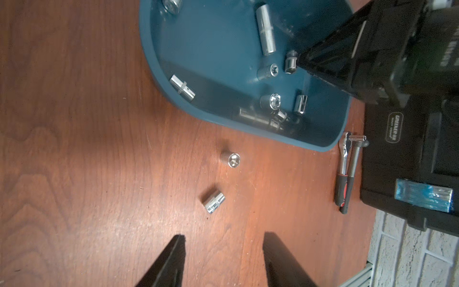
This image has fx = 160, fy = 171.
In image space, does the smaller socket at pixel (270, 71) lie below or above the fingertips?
above
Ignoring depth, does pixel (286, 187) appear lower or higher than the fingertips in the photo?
higher
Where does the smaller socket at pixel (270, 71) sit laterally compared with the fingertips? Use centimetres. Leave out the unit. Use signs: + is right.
5.3
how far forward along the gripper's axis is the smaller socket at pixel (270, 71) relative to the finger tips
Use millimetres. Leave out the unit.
149
